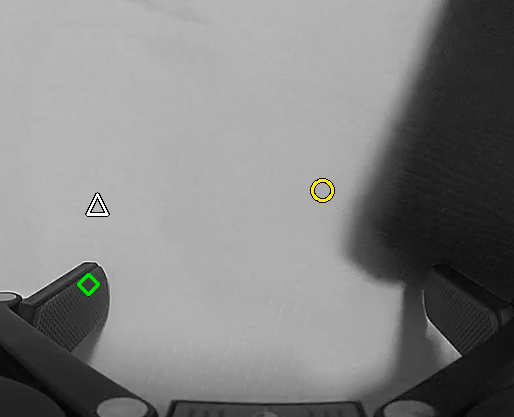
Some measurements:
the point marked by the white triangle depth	0.181 m
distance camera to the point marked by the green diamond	0.130 m
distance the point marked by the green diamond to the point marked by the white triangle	0.058 m
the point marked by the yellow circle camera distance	0.189 m
